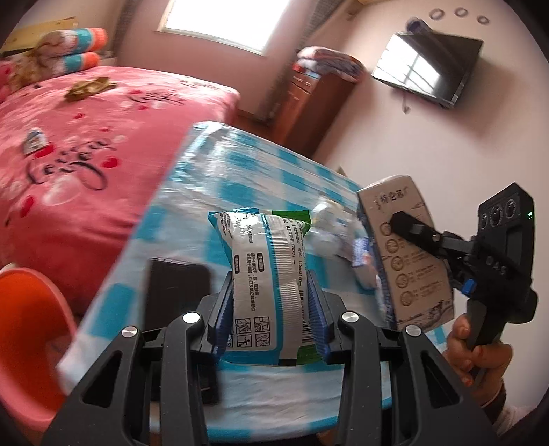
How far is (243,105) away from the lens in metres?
2.409

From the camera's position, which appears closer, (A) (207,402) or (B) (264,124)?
(A) (207,402)

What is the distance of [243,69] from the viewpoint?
2.089 metres

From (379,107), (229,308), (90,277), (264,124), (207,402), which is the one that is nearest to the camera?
(229,308)

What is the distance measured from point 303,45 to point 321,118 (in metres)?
1.238

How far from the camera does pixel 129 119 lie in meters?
0.541

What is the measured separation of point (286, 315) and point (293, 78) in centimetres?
252.2

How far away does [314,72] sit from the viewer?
55.68 inches

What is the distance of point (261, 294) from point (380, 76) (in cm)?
148.4

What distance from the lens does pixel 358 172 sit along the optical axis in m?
1.207

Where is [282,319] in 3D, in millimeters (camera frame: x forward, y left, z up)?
(96, -4, -46)

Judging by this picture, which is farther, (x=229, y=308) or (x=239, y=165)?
(x=239, y=165)

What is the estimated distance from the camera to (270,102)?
7.734 feet

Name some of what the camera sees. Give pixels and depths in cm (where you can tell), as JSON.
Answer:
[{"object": "small brownish wrapper", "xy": [86, 88]}, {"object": "pink bed", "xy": [82, 141]}, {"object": "tall grey-and-navy milk carton", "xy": [403, 253], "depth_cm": 15.9}, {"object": "flat black rectangular phone-like slab", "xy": [177, 292], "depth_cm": 17.1}]

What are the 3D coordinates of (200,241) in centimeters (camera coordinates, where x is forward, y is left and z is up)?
(23.0, 8.3, -2.1)

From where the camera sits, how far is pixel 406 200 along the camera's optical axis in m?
0.162

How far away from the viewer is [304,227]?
12.9 cm

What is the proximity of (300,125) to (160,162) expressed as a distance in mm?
1438
